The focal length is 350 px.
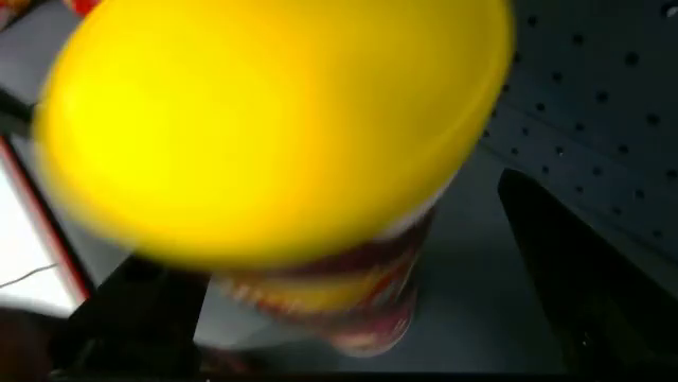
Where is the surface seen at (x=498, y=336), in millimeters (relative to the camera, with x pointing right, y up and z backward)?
(95, -84, -204)

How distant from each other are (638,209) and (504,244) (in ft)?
0.275

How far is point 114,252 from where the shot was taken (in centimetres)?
26.2

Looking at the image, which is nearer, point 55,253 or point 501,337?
point 501,337

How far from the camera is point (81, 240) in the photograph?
0.270m

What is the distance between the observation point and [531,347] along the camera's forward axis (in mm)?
199

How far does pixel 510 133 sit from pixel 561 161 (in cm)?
3.9

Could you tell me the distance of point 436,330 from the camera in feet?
0.688

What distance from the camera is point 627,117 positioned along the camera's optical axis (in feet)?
0.618

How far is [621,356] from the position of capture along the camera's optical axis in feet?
0.224

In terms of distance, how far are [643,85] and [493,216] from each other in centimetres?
10.8

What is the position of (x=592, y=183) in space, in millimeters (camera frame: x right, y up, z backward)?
(170, 7, -229)

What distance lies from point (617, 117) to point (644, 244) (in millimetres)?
93

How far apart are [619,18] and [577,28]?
0.68 inches

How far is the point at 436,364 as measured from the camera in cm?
20.1

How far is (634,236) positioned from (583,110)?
0.096 m

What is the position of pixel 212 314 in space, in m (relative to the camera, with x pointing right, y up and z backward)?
(-0.083, -0.080, -0.230)

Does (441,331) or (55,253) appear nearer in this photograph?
(441,331)

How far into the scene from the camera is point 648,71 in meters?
0.168

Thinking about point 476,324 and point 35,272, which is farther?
point 35,272

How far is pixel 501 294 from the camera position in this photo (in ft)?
0.705
